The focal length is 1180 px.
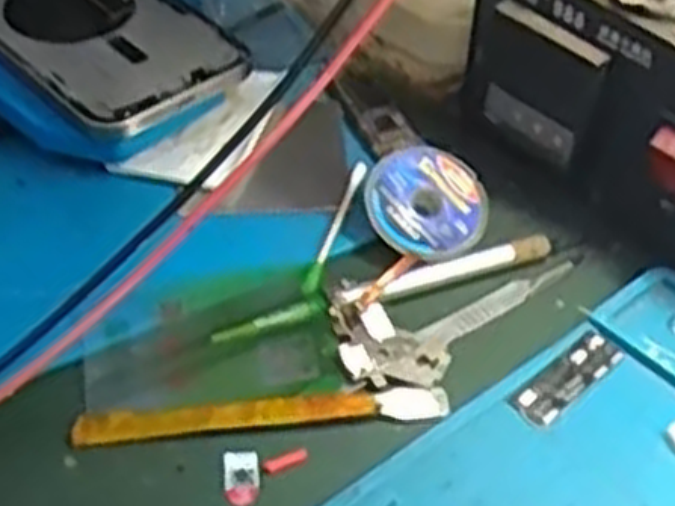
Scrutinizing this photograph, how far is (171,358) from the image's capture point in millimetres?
392

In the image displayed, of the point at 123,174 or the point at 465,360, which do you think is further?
the point at 123,174

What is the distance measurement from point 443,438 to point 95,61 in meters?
0.203

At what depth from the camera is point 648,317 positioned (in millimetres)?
409

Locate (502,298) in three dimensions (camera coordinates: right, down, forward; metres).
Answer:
(0.058, 0.016, 0.419)

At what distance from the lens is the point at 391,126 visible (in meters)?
0.477

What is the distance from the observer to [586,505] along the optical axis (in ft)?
1.167

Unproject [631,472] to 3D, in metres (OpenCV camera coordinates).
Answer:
(0.091, 0.068, 0.366)

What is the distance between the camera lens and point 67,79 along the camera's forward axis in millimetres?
451

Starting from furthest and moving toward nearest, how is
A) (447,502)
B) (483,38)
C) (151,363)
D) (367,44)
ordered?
(367,44)
(483,38)
(151,363)
(447,502)

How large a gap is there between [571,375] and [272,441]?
102 mm

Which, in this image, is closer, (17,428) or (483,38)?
(17,428)

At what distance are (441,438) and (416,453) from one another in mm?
11

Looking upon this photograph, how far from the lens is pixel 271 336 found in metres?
0.400

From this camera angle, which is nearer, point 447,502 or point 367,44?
point 447,502

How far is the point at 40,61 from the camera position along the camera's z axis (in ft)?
1.517

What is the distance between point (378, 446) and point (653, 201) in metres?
0.132

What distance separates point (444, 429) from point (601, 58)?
13.6 centimetres

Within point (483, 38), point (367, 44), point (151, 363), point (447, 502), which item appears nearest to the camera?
point (447, 502)

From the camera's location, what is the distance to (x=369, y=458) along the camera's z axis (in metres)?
0.366

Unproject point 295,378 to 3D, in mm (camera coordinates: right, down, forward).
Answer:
(-14, 42, 392)

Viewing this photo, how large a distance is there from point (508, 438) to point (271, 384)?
7.9 centimetres

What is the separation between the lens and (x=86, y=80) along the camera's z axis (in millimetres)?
451
